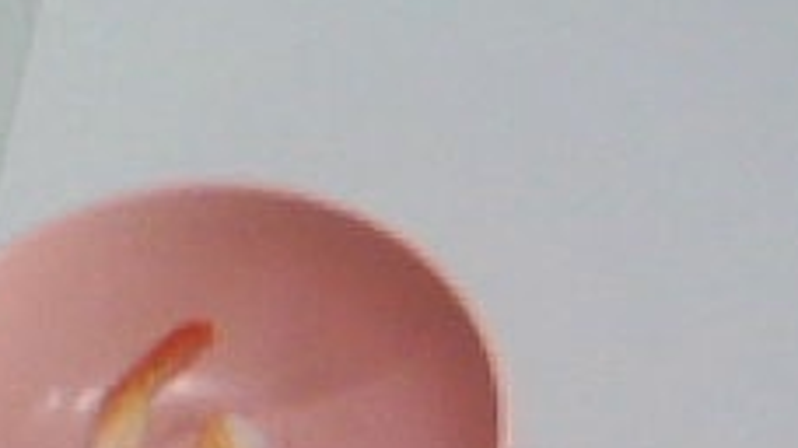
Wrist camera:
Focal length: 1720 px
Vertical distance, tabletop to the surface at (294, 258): 4.2 cm
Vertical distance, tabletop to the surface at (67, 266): 4.8 cm
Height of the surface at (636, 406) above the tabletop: 0.0 cm
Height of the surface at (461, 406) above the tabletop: 4.3 cm
